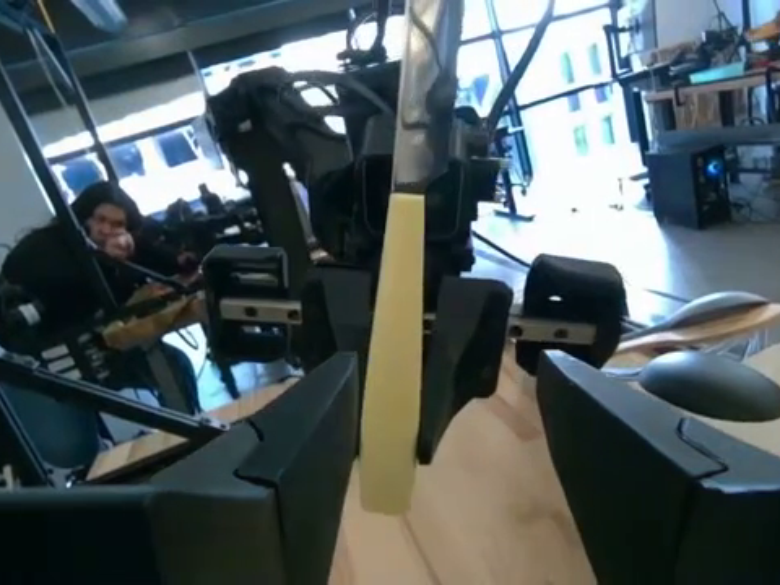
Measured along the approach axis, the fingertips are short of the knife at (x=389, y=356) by 1.5 inches.
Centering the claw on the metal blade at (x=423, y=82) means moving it 0.2 inches left and 2.3 inches up.
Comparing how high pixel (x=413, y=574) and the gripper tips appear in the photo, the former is lower.
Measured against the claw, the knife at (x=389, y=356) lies left.
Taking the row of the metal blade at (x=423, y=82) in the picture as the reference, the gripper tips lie below it.
